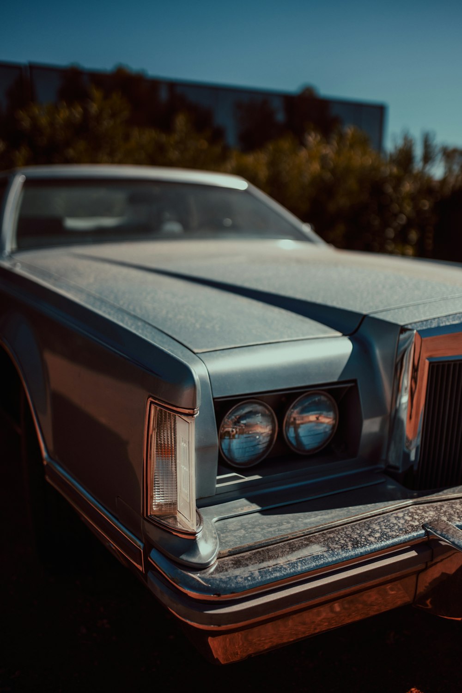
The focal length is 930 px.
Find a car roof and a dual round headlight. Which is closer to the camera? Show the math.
Car roof: pixel (131, 174), depth ≈ 403.7 cm
Dual round headlight: pixel (263, 428), depth ≈ 227.8 cm
Compare the depths: 227.8 < 403.7
Closer: dual round headlight
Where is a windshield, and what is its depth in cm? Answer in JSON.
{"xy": [146, 213], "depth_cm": 399.9}
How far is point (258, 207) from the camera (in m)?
4.250
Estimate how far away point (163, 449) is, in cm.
211.6
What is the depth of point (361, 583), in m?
2.074
